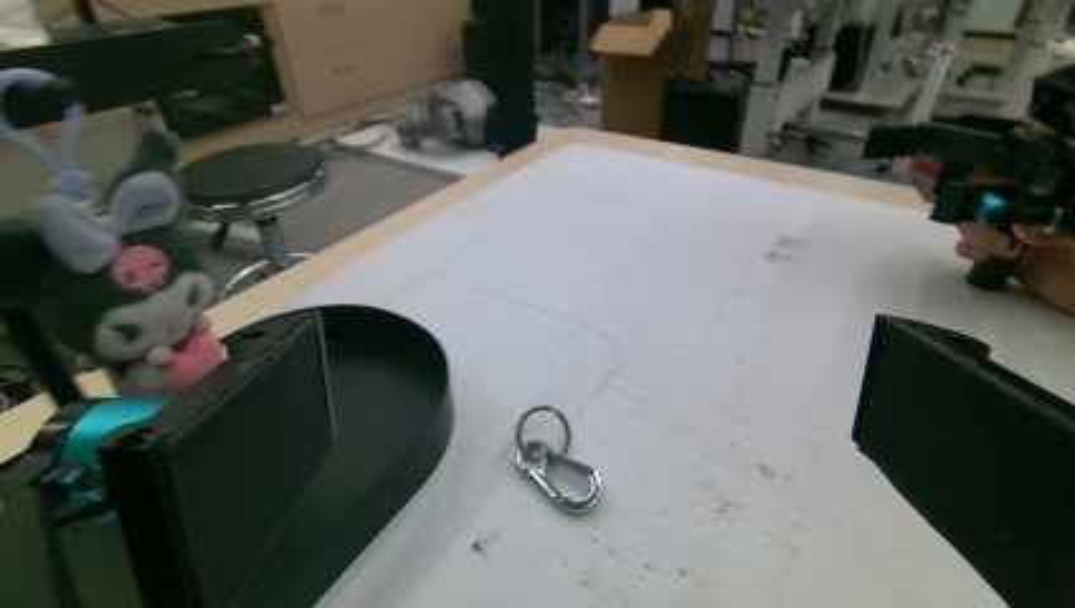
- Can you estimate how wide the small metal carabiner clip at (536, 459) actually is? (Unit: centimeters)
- 1.9 cm
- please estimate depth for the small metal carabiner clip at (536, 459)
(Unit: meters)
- 0.275 m
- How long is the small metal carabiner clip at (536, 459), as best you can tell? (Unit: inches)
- 1.8 in
